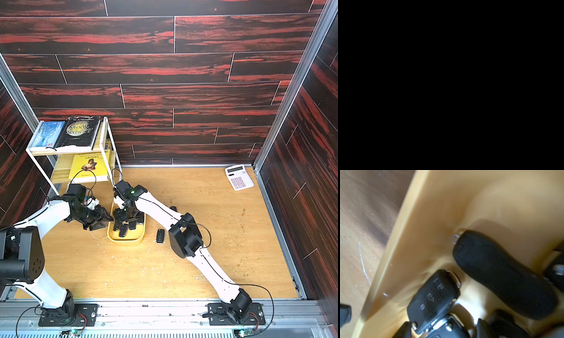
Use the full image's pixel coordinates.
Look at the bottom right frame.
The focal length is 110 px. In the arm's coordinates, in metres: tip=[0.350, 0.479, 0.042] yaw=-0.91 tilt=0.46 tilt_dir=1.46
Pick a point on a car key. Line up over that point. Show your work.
Car key: at (433, 299)
Spot straight below the gripper: (446, 318)
Gap right in the image ≈ -0.011 m
Gap up in the image ≈ 0.019 m
Image right, in the arm's axes = (cos(yaw), sin(yaw)) = (cos(-0.91), sin(-0.91)) = (0.614, -0.790)
Image up, in the arm's axes = (-sin(yaw), cos(yaw)) = (0.790, 0.614)
Move = gap right * image right + gap up * image up = -0.011 * (0.614, -0.790) + 0.019 * (0.790, 0.614) = (0.008, 0.020) m
Target = tip + move = (0.350, 0.479) + (0.008, 0.020) = (0.358, 0.499) m
Distance to move = sqrt(0.008^2 + 0.020^2) = 0.022 m
Lined up before moving (within 0.02 m)? 0.022 >= 0.02, so no
